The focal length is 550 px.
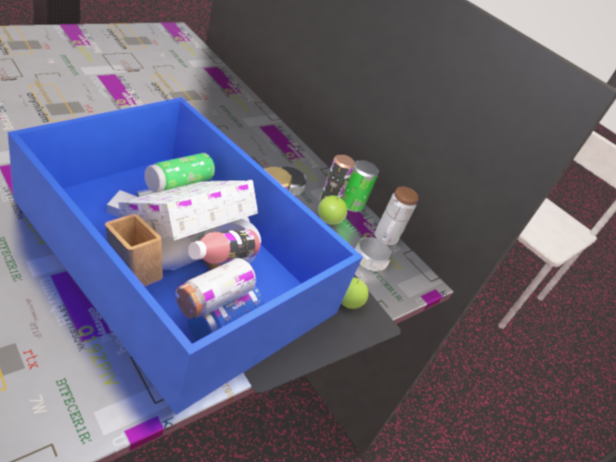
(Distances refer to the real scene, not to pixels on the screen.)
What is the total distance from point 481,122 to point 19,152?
0.984m

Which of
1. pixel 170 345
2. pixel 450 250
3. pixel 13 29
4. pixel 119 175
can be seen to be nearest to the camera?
pixel 170 345

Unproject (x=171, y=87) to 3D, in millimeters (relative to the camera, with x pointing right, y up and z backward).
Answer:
(-413, 433, -1656)

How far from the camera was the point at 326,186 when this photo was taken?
140.6 centimetres

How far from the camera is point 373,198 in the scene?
63.82 inches

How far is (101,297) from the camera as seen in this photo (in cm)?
97.4

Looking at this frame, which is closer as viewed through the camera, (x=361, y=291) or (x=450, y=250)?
(x=361, y=291)

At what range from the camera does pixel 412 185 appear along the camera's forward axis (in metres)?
1.491

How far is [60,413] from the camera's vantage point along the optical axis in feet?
2.820

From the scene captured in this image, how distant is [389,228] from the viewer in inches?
52.88

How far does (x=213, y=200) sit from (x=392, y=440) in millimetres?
1390

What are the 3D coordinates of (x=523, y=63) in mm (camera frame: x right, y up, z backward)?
(454, 353, -1170)

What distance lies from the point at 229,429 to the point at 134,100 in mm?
1126

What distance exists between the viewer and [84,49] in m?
1.685

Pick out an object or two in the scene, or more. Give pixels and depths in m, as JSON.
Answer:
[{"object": "bottle", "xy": [225, 246], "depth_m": 0.978}, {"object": "jar", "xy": [396, 215], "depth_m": 1.315}]

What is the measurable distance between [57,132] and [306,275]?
0.587 metres

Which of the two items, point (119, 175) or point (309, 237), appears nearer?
point (309, 237)

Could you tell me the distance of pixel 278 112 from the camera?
1.882m
